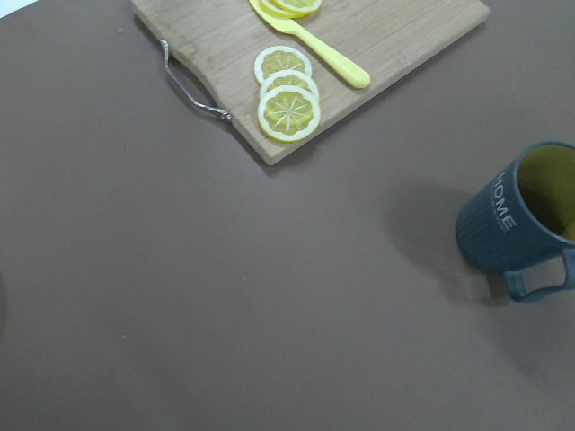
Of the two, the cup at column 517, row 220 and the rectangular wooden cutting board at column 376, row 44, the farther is the rectangular wooden cutting board.
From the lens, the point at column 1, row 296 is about 327 mm away.
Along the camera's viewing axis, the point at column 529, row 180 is 360 mm out.
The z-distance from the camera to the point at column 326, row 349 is 337 mm.
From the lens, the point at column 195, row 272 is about 350 mm away.
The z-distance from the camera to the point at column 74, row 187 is 367 mm.
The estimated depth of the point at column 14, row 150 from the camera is 375 mm.
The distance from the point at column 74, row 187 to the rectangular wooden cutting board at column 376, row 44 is 332 mm.
